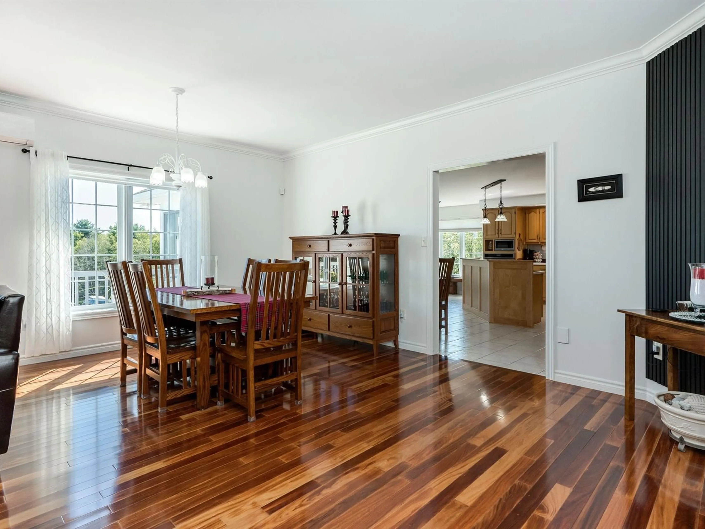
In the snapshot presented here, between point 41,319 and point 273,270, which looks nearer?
point 273,270

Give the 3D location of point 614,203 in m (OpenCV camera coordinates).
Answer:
(2.03, -0.47, 3.11)

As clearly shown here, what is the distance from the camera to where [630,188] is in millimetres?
3028

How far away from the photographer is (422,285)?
4.52 metres

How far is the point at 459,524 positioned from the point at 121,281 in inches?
108

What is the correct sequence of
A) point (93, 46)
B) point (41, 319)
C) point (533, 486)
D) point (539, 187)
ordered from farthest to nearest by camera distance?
1. point (539, 187)
2. point (41, 319)
3. point (93, 46)
4. point (533, 486)

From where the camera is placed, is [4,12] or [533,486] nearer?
[533,486]

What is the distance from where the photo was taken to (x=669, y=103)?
8.91ft

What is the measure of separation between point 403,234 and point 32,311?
3.81 m

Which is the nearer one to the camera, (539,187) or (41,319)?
(41,319)

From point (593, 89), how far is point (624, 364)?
2178 millimetres

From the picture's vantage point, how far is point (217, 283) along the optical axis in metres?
4.72

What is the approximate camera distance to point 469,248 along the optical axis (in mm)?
10943

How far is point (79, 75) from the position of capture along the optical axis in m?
3.47

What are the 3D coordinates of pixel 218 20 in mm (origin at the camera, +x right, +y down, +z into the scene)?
(-844, -1549, 2628)

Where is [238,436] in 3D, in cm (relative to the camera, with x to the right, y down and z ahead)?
(-68, 104, 250)

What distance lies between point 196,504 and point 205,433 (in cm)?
75

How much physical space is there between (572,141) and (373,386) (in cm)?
261

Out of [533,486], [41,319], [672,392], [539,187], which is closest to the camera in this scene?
[533,486]

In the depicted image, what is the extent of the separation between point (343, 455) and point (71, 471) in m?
1.37

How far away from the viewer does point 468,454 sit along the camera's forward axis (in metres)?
2.22

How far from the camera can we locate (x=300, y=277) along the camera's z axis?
292 centimetres

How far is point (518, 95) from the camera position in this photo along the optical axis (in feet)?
12.0
